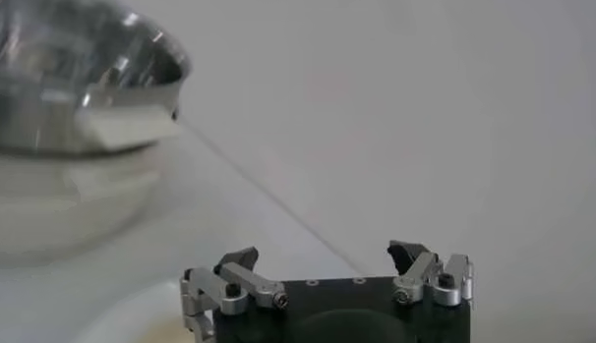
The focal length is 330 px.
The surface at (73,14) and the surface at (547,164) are 26.8 in apart.
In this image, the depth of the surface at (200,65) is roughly 25.7 in.
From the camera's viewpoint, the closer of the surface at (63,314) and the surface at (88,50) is the surface at (63,314).
